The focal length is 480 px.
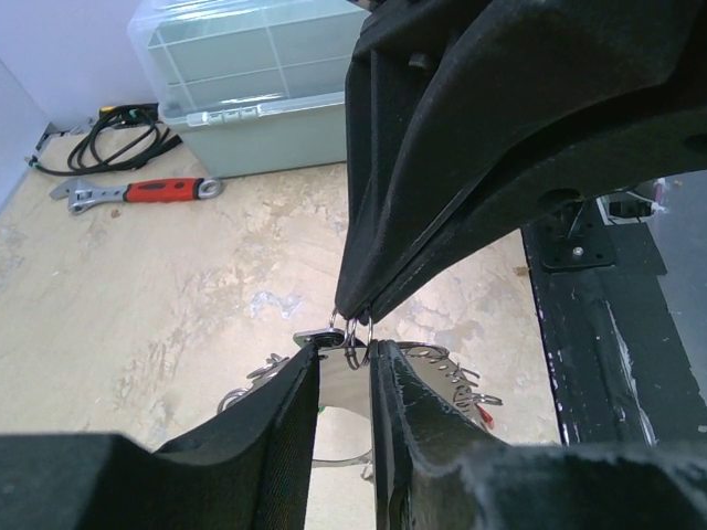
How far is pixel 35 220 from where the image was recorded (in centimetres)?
67.1

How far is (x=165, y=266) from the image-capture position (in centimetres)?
57.0

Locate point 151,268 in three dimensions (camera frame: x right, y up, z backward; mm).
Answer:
(-238, -5, -572)

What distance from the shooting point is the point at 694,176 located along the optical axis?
49.1 cm

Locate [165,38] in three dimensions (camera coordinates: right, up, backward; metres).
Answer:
(-0.190, 0.230, -0.488)

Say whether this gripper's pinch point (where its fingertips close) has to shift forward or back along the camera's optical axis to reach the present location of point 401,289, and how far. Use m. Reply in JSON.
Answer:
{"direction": "back", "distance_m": 0.019}

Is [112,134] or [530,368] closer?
[530,368]

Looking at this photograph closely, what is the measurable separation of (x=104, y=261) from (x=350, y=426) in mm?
384

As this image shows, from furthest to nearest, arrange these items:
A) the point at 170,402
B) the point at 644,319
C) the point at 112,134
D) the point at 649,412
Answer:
the point at 112,134, the point at 170,402, the point at 644,319, the point at 649,412

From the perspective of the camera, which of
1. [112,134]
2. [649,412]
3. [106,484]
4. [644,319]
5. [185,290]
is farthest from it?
[112,134]

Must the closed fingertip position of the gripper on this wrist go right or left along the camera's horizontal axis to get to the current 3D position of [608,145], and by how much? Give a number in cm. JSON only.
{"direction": "right", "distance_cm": 4.1}

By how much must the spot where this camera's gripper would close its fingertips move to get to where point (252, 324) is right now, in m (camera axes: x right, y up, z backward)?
(-0.103, -0.036, -0.349)

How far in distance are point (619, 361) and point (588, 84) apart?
0.401m

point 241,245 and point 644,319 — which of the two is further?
point 241,245

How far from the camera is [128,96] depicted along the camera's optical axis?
798 mm

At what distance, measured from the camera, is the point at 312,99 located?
522 millimetres

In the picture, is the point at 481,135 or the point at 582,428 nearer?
the point at 481,135

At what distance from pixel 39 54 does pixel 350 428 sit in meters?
0.751

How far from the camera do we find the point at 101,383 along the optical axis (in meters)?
0.487

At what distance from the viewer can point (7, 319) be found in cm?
56.8

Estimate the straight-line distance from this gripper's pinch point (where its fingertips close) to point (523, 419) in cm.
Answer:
29.6

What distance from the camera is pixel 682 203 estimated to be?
47.4cm

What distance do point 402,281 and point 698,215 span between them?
48.0 centimetres

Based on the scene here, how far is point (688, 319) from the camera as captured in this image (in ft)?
1.314

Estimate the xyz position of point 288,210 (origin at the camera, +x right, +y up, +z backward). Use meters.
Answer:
(-0.078, 0.067, -0.587)

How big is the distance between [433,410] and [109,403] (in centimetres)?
47.2

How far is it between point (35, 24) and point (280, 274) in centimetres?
55.4
